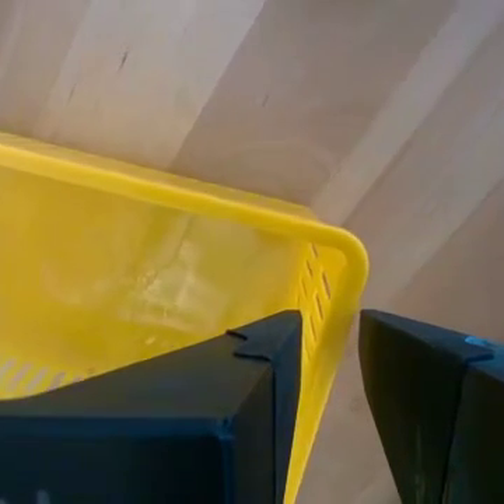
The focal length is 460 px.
<question>From the tips of the fingers, how far is it to the yellow basket at (44, 261)?</question>
<answer>Approx. 13.6 centimeters</answer>
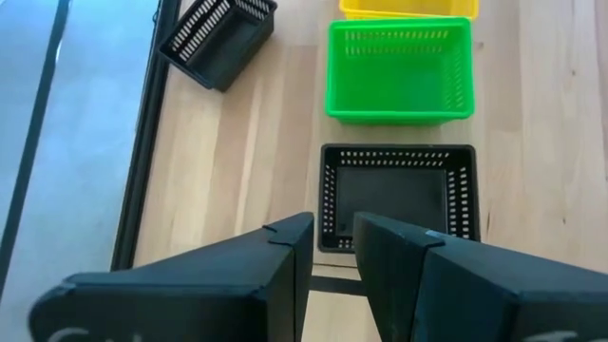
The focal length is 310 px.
<question>From the tips of the fingers, how far is it to the black basket at (408, 183)?</question>
<answer>Approx. 30.3 centimeters</answer>
